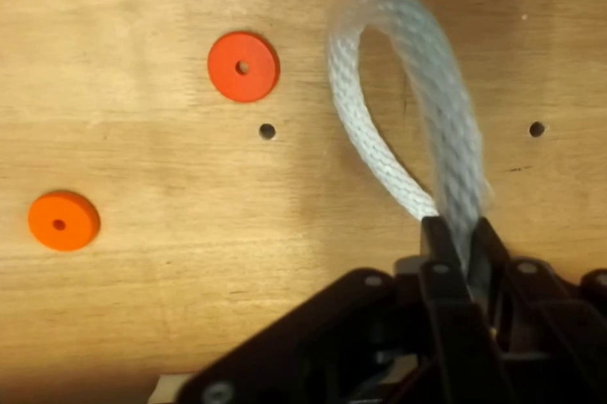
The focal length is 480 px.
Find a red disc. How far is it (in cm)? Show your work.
Location: (244, 69)
Edge pixels: (208, 67), (279, 67)
Size in the image = 279 - 208 = 71 px
True size ≈ 3.8 cm
Depth = focal length · true size / size in the image = 480 · 3.8 / 71 = 25.7 cm
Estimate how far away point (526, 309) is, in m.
0.109
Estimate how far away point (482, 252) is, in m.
0.147
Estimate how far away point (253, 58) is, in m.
0.255
